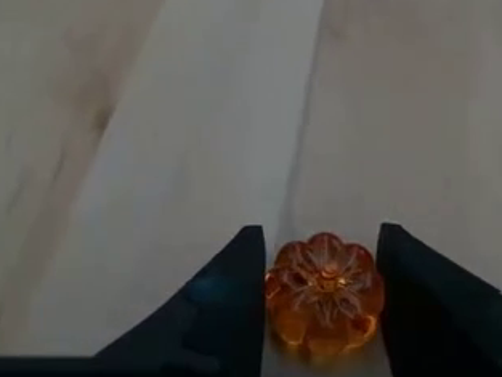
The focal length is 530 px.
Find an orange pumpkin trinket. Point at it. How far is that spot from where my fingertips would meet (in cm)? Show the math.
Where the fingertips would meet: at (314, 250), depth ≈ 10.9 cm
Orange pumpkin trinket: at (324, 294), depth ≈ 9.2 cm
Ahead = object depth − fingertip depth = 9.2 − 10.9 = -1.7 cm
Right of the fingertips ≈ 0.0 cm
Down from the fingertips ≈ 0.5 cm
Straight-line distance = √(ahead² + right² + down²) = √((-1.7)² + 0.0² + 0.5²) = 1.8 cm
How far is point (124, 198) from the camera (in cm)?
11.2
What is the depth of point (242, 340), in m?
0.07
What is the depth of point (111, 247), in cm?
10.7
